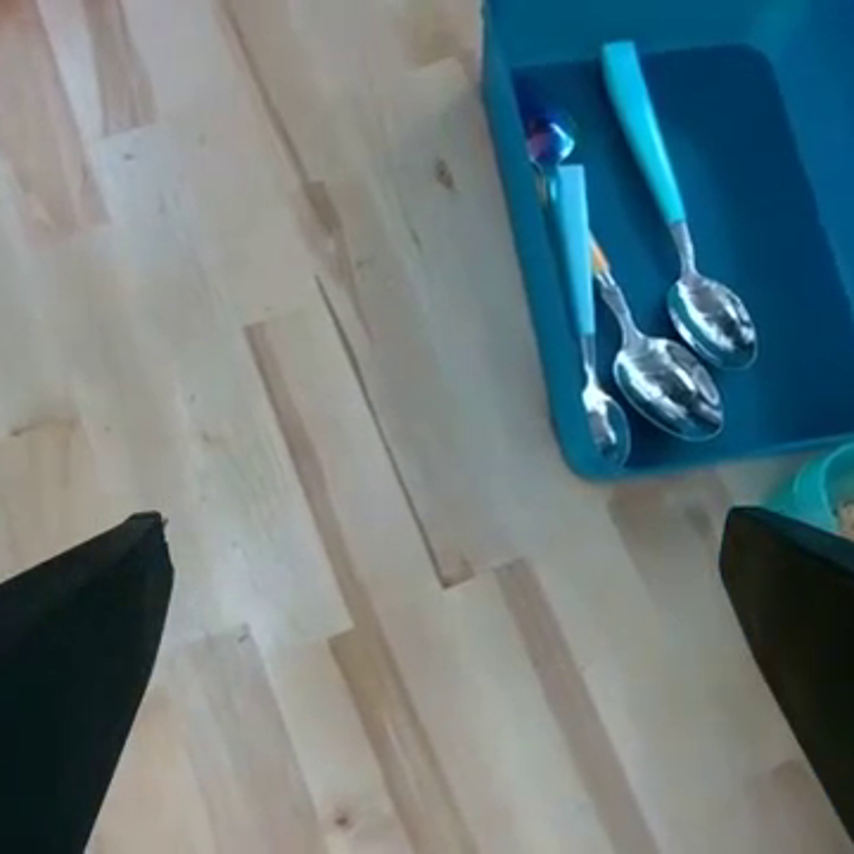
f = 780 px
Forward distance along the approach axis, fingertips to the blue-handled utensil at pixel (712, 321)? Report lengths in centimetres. Approximately 27.1 centimetres.
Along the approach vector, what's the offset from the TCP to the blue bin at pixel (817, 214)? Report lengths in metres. Looks like 0.330 metres.
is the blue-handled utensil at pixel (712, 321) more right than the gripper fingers Yes
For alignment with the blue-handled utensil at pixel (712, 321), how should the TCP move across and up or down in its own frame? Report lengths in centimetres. Shift 14.2 centimetres right and 2.9 centimetres down.
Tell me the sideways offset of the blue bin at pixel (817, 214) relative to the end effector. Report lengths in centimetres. 21.4 centimetres right.
